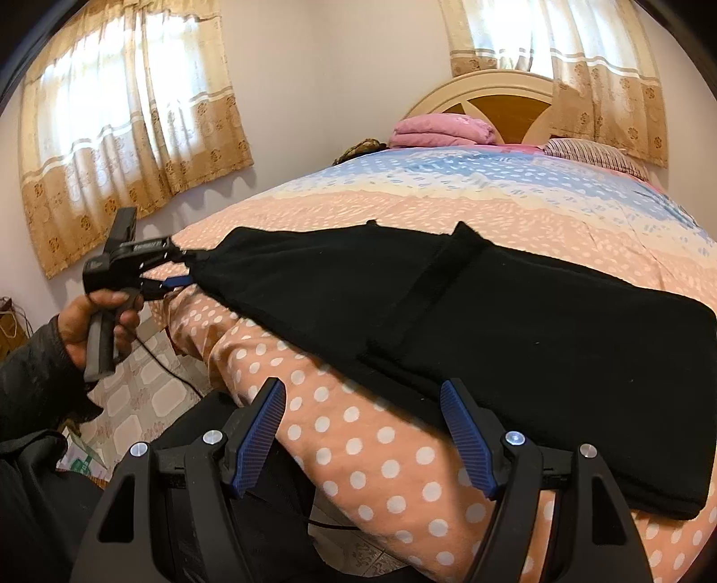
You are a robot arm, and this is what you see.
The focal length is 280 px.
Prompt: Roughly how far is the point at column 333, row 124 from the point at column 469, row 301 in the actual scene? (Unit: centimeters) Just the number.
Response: 246.5

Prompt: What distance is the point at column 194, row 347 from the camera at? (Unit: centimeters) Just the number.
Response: 27.3

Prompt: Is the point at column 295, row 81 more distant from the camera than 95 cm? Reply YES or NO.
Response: YES

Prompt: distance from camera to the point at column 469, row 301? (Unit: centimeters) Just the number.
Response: 16.1

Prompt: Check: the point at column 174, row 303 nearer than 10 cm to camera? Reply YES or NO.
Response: NO

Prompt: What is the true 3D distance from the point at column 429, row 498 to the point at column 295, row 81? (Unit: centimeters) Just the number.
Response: 243.2

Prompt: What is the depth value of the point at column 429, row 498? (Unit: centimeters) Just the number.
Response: 10.5

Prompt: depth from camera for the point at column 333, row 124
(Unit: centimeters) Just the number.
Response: 200.7

